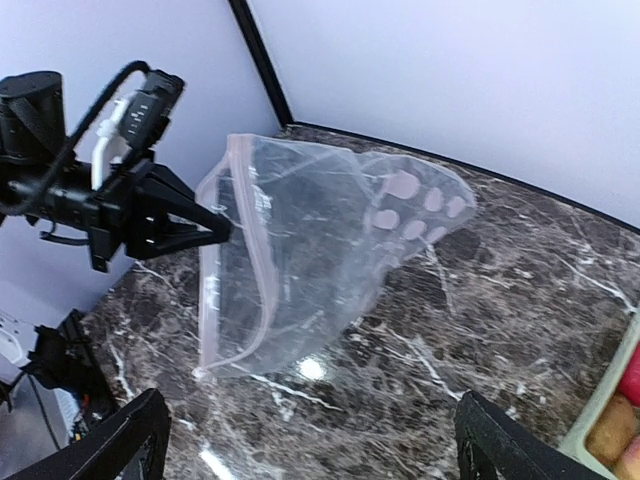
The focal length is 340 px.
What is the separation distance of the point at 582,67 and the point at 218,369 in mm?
575

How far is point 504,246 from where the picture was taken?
1.483 feet

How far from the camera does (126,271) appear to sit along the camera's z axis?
71.4 centimetres

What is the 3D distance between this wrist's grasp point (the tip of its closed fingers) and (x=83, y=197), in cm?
22.0

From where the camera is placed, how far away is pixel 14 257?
0.508 meters

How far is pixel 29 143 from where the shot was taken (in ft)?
0.617

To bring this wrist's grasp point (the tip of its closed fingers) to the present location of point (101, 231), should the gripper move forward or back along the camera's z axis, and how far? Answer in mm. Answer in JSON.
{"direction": "forward", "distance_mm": 113}

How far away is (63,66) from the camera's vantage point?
0.465 metres

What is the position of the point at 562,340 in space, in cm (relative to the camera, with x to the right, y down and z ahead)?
(31.7, 12.6, 33.8)

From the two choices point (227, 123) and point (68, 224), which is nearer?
point (68, 224)

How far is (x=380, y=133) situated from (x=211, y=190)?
0.553 meters

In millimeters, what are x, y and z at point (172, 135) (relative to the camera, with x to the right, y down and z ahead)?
(-306, -233, 693)

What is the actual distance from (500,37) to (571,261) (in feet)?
1.125

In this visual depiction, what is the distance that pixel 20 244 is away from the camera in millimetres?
511

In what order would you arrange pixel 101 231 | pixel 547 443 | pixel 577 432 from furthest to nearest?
1. pixel 547 443
2. pixel 577 432
3. pixel 101 231

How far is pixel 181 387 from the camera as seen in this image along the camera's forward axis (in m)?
0.455

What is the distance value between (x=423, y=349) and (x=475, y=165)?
383 mm

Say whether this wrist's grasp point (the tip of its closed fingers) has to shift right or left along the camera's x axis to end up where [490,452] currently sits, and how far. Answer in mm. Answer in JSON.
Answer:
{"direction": "right", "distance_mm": 47}

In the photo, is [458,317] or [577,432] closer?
[577,432]

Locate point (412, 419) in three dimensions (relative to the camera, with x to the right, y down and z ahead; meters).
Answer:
(0.117, 0.206, 0.347)

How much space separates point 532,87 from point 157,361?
0.730 metres

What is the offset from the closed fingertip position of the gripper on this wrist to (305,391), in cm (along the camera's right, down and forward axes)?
(-0.7, 14.0, 31.4)

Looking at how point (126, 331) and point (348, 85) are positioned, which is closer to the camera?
point (126, 331)

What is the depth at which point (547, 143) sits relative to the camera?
451 mm

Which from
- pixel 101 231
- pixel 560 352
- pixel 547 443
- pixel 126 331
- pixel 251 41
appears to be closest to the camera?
pixel 101 231

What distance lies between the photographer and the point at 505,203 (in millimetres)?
499

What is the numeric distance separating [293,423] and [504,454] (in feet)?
1.218
